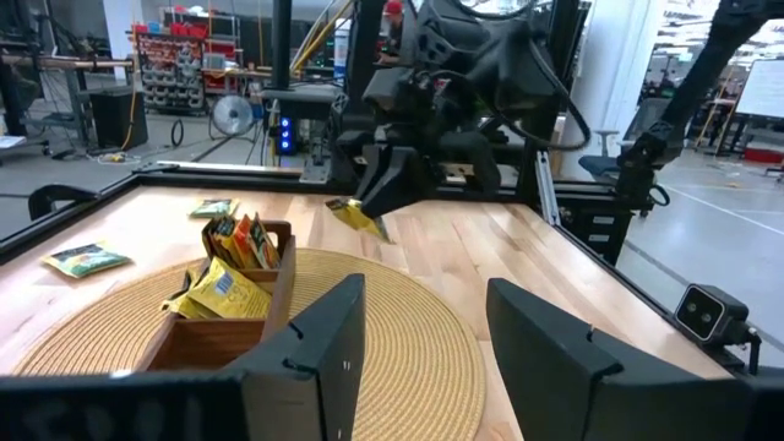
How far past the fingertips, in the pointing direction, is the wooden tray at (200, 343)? Around 13.9 centimetres to go.
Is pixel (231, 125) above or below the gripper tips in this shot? Pixel (231, 125) appears above the gripper tips in the shot.
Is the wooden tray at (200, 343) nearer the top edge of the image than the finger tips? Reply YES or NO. NO.
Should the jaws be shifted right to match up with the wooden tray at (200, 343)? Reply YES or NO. NO
